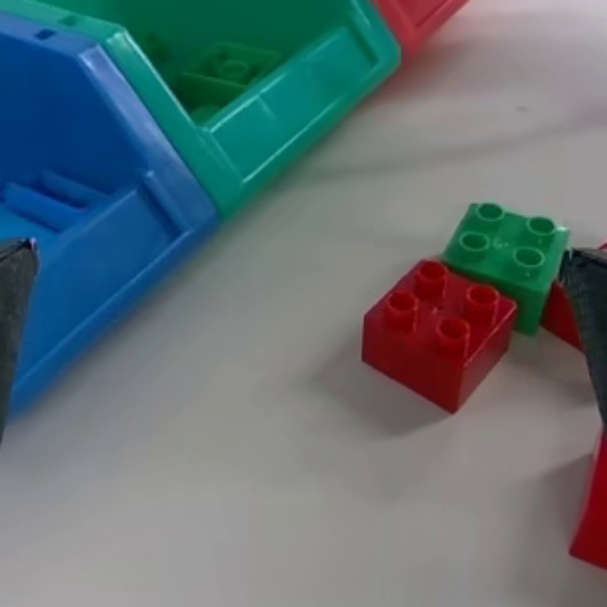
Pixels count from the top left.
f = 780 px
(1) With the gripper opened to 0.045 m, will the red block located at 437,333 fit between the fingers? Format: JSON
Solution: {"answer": true}
